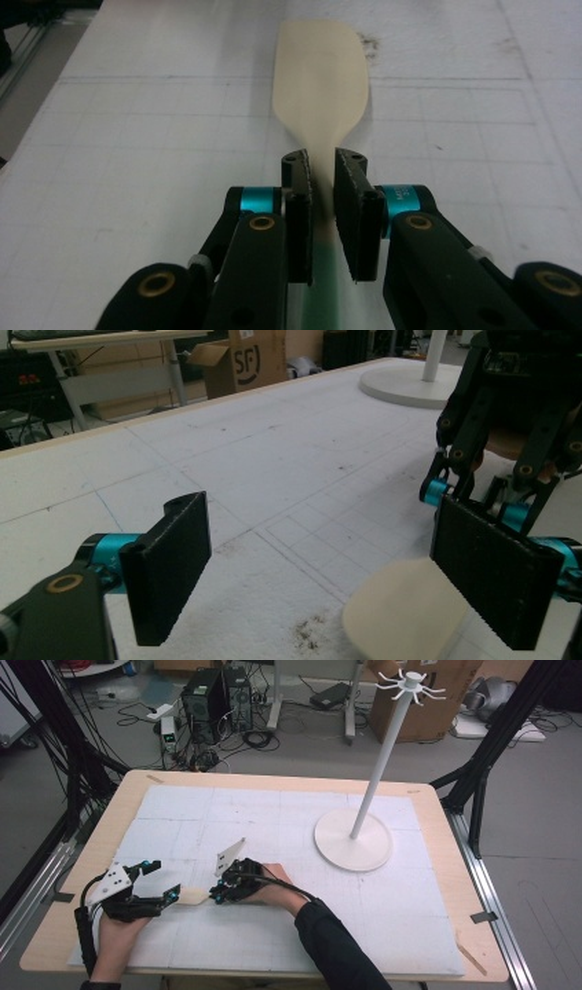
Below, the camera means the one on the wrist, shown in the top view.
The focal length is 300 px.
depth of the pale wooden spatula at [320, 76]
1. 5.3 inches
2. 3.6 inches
1
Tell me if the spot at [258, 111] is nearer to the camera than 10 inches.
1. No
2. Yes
2
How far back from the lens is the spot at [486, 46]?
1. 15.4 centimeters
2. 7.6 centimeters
1
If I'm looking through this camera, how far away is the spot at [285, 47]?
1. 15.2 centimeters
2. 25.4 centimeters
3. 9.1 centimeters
1
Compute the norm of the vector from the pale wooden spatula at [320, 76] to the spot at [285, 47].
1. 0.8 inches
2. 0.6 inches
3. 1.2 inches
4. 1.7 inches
3
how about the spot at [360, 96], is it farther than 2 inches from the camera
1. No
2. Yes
2
